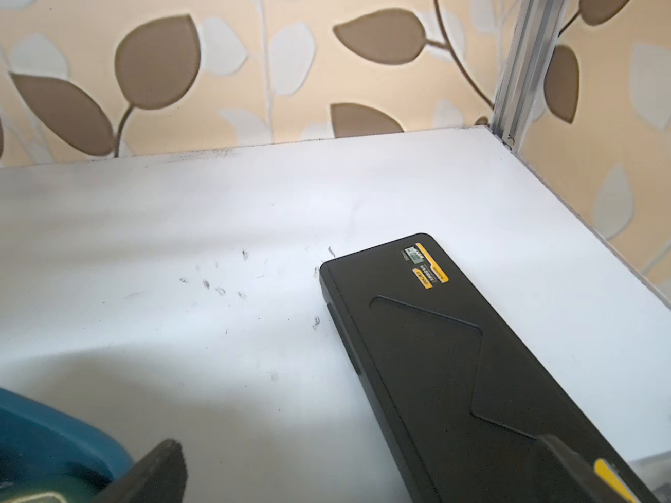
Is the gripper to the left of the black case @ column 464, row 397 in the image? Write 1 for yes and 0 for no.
1
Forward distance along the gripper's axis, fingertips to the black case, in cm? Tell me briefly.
Looks like 7.0 cm.
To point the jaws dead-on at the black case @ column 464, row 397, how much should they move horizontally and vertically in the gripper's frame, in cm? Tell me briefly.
It's 5.8 cm right and 4.9 cm down.
